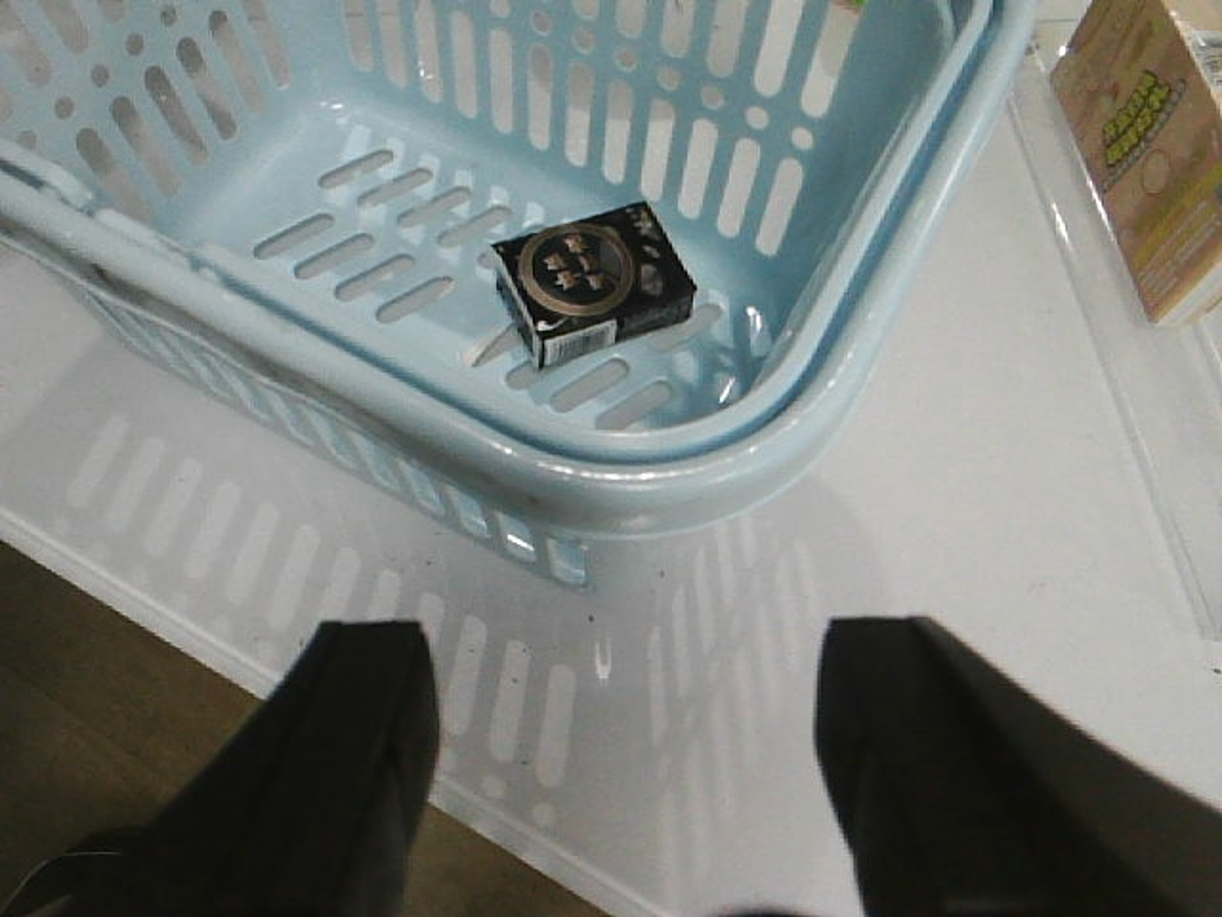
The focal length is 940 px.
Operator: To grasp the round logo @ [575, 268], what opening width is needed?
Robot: approx. 4.8 centimeters
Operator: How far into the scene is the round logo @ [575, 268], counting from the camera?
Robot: approx. 40.0 centimeters
